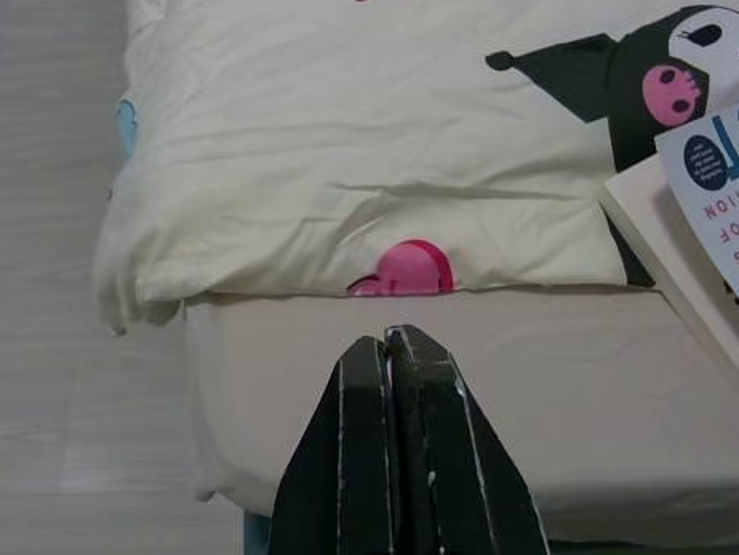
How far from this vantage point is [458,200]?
0.422m

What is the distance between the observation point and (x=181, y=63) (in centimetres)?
48.2

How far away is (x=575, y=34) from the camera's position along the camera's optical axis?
44.6 centimetres

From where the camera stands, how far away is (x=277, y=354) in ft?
1.401

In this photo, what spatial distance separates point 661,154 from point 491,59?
0.127 meters

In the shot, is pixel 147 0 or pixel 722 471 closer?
pixel 722 471

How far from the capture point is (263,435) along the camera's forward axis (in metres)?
0.414

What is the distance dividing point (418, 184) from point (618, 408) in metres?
0.182

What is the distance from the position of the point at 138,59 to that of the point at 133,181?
138mm

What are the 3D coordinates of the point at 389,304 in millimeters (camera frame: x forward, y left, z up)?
(431, -14, -19)

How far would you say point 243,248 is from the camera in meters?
0.420

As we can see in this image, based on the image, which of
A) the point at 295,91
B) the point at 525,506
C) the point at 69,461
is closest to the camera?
the point at 525,506

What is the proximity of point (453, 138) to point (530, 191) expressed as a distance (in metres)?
0.059

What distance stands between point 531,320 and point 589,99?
146 mm

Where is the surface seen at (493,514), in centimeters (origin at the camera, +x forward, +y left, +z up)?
(6.8, -1.3, -2.5)

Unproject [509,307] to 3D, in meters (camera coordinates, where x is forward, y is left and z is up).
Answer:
(0.426, -0.090, -0.020)

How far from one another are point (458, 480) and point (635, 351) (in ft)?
1.235

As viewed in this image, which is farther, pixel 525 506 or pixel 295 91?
pixel 295 91

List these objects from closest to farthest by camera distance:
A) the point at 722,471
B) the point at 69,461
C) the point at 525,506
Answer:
the point at 525,506, the point at 722,471, the point at 69,461

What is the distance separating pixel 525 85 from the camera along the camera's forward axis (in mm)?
430

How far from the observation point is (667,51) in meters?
0.440

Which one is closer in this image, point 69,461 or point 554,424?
point 554,424

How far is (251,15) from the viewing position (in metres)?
0.478
